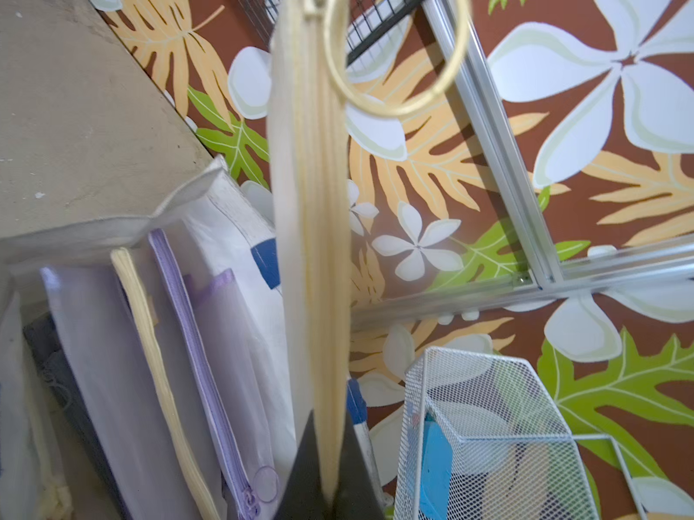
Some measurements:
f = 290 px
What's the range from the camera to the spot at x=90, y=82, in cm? It's about 35.6 cm away.
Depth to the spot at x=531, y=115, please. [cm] It's about 33.2 cm away.
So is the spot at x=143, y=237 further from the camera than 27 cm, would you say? No.
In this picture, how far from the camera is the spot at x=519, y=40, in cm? Around 29.6 cm.
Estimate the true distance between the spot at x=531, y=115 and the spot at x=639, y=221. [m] About 0.180 m apart.
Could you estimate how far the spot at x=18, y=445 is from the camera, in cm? Roughly 13.2 cm.
